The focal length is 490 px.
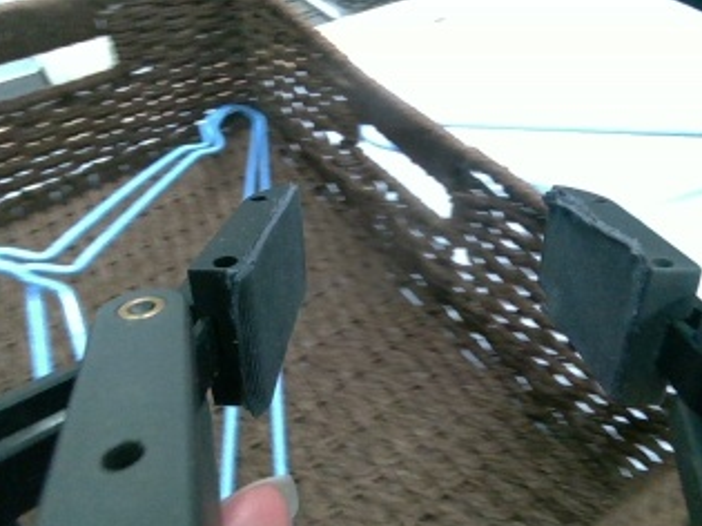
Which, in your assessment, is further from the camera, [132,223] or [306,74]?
[132,223]

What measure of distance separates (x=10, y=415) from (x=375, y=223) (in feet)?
0.80

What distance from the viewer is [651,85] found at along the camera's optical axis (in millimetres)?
445

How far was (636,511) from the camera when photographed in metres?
0.16

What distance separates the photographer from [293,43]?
297 mm

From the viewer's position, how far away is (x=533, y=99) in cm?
43.1

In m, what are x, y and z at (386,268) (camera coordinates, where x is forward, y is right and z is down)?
(0.305, 0.023, 0.003)

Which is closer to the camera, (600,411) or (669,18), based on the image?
(600,411)

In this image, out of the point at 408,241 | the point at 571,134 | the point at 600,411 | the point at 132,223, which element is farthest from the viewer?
the point at 571,134

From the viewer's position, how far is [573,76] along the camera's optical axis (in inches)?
17.87

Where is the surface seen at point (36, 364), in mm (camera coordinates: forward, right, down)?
(266, -164, 53)

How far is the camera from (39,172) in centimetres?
34.0

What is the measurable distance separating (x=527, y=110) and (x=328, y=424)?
0.33 meters

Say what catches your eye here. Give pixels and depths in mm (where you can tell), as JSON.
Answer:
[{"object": "basket", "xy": [453, 166], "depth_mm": 221}, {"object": "hangers", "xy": [139, 188]}]

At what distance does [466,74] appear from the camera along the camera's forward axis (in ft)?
1.49

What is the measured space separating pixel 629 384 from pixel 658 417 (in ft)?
0.40

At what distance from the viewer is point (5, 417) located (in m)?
0.07

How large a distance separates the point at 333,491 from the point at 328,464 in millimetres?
12
